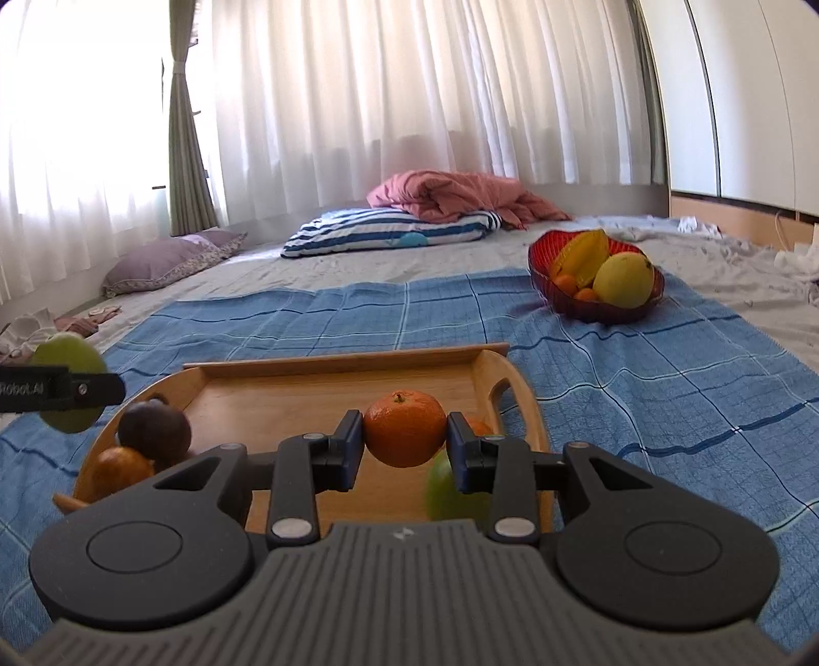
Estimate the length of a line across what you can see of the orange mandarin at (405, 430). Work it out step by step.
Real span ≈ 2.8 cm
Endpoints: (403, 390), (408, 467)
Span in pixels = √((408 − 403)² + (467 − 390)²) = 77 px
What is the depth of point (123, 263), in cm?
119.4
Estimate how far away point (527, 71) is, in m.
1.395
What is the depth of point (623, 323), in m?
0.448
